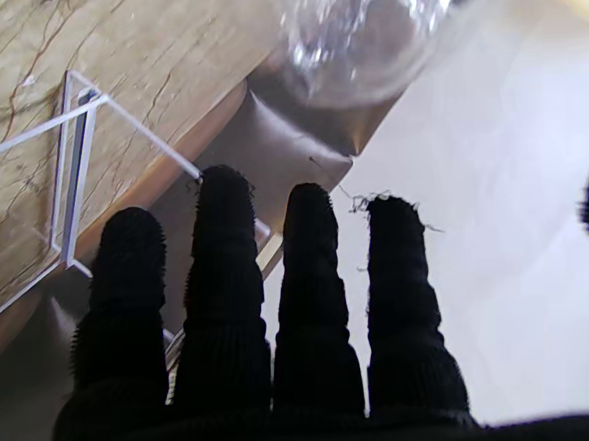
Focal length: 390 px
How far does the camera sit from the spot at column 562, row 104?

0.747 m.

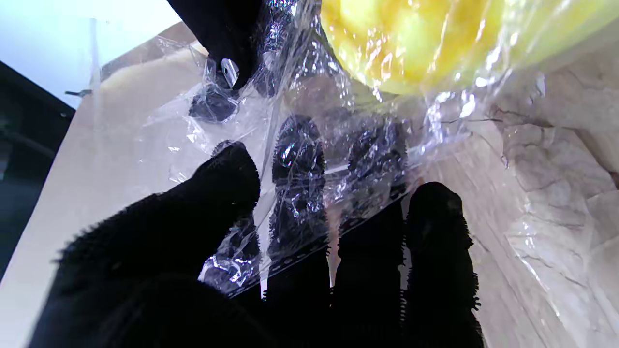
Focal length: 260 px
How far does the camera sit from the spot at column 570, row 293?

0.164 m.

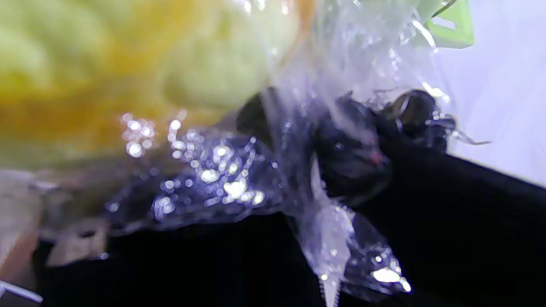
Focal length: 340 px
How far does the camera sit from the spot at column 523, row 52?

0.704 m.

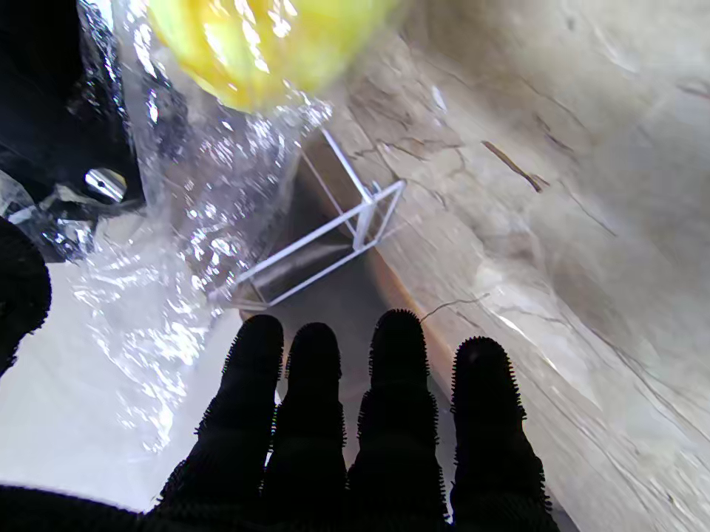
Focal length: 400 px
How far does the camera sit from the spot at column 524, row 377?

0.322 m.

